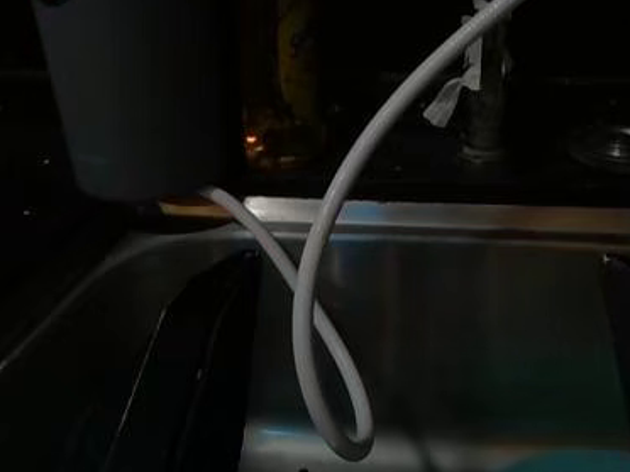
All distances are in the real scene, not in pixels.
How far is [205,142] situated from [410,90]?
0.172 meters

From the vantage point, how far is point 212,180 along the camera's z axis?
495mm

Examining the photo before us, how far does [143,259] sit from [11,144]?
0.191m

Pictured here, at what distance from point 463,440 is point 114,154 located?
0.318m

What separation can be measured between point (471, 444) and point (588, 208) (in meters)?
0.193

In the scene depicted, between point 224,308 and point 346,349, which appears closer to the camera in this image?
point 224,308

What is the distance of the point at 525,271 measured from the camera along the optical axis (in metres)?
0.449

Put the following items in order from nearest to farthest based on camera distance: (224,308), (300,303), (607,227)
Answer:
(224,308), (300,303), (607,227)

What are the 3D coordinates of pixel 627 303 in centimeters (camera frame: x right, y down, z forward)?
(4.6, 1.0, 9.8)

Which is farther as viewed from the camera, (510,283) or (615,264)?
(510,283)

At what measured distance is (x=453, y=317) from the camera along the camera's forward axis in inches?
18.67

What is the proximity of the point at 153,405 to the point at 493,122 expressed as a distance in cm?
42.4

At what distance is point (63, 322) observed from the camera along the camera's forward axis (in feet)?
1.395

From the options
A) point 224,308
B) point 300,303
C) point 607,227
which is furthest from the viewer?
point 607,227

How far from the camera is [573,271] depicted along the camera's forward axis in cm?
44.2

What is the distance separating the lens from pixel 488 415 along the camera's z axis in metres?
0.502

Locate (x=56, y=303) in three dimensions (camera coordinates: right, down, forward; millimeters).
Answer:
(-153, 39, 430)

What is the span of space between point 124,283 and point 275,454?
16.9cm

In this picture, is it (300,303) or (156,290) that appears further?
(156,290)

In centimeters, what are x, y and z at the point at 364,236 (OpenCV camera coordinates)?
(3.4, -0.1, 47.0)

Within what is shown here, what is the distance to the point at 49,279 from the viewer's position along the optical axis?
0.430 meters

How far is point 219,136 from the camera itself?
1.598 feet

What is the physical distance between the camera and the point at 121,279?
1.541 feet
